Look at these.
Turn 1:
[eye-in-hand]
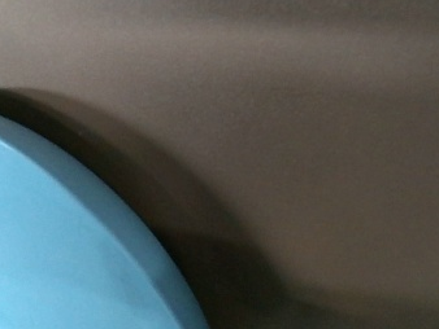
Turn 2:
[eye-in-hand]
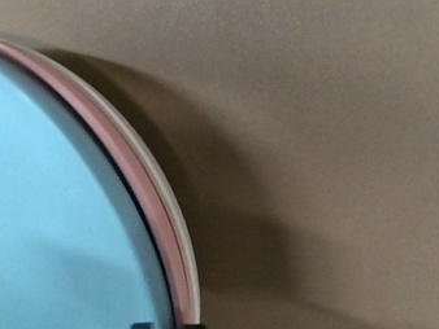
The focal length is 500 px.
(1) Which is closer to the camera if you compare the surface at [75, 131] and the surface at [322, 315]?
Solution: The surface at [75, 131] is nearer the lens.
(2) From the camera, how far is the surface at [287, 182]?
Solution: Estimated at 7.2 inches.
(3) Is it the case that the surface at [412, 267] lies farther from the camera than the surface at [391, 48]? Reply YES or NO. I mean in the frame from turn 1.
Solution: YES.
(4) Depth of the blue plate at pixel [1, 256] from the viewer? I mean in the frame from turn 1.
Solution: Roughly 8.8 inches.
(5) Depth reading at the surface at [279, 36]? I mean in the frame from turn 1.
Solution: Close to 4.8 inches.
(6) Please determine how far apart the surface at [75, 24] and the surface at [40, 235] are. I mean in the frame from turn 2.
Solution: Close to 3.4 inches.
